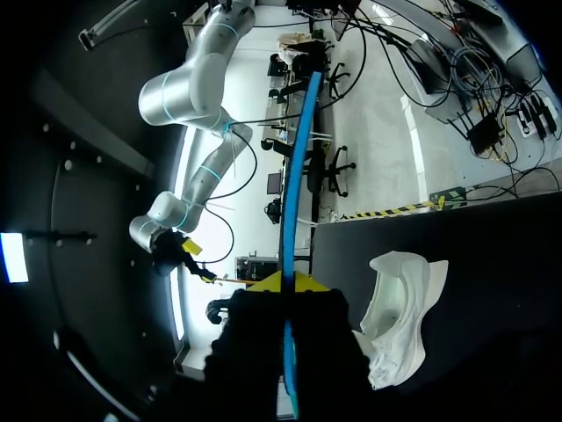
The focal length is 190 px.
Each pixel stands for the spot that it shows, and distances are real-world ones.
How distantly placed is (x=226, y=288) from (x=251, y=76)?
181.66 inches

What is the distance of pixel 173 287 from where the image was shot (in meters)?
2.878

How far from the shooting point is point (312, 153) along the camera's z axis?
91.46 inches

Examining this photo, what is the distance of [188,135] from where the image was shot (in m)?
2.912

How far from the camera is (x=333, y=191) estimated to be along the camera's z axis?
2.669 meters

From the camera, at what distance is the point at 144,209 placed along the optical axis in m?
2.803

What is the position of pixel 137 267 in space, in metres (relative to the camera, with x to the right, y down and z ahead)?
(-2.717, 1.118, 2.462)

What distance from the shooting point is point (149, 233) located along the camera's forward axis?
40.7cm

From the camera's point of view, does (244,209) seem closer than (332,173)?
No

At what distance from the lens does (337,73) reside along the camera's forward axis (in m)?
2.376

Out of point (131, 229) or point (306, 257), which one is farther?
point (306, 257)

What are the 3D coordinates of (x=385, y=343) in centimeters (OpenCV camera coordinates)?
(13.5, 18.4, 17.1)

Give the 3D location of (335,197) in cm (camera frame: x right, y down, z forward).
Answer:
(74.4, -14.0, 264.3)

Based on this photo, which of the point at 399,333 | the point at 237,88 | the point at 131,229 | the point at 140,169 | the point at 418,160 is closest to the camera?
the point at 399,333

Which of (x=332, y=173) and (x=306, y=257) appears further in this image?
(x=306, y=257)

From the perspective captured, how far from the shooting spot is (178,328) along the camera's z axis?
2804 mm

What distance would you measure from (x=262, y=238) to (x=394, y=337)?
3192 mm

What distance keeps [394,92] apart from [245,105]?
10.144ft

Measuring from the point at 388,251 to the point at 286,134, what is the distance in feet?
9.346

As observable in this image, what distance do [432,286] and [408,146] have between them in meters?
1.348

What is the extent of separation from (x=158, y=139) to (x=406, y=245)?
409.3cm

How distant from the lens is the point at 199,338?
299.9cm

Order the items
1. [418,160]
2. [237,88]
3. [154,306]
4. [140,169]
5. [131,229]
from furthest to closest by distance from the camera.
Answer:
[237,88] → [154,306] → [140,169] → [418,160] → [131,229]
